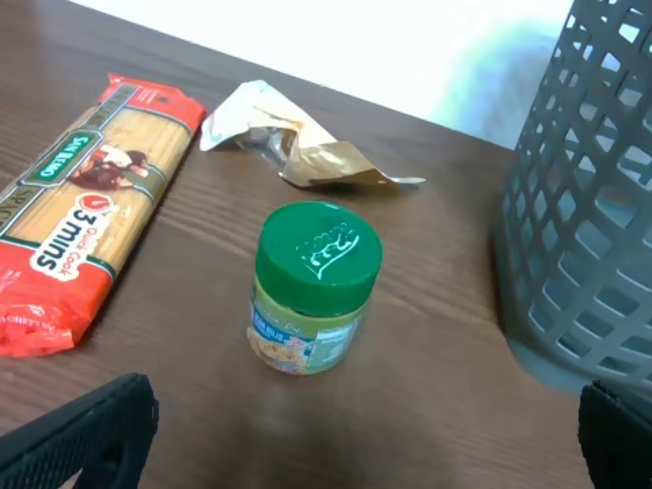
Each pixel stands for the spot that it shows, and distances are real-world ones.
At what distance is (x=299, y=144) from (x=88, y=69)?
272mm

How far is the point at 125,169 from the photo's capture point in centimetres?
33.7

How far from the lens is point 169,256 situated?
31.9cm

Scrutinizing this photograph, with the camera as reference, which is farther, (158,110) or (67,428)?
(158,110)

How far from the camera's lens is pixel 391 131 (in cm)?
54.8

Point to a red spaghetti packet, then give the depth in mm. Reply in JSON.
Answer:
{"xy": [60, 230], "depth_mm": 277}

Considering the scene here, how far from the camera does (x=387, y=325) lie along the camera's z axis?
311mm

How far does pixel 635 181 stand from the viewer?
0.200m

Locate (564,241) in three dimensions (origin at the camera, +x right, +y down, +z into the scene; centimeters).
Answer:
(14.0, -0.2, 24.7)

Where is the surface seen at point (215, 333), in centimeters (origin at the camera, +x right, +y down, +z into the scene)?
(-6.7, 5.5, 27.8)

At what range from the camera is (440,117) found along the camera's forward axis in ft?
1.948

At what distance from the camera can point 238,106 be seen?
1.385ft

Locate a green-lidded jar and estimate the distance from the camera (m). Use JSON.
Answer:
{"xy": [315, 290], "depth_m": 0.212}

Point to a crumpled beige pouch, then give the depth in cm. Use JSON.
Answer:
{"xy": [288, 135], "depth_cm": 41.1}

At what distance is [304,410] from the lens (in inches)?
9.90

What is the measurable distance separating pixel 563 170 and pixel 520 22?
32.6 cm

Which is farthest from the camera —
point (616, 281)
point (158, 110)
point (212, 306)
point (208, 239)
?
point (158, 110)

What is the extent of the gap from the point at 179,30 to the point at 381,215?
42.0 cm

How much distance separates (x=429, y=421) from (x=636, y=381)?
0.139 metres

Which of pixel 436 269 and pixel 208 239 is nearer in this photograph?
pixel 208 239
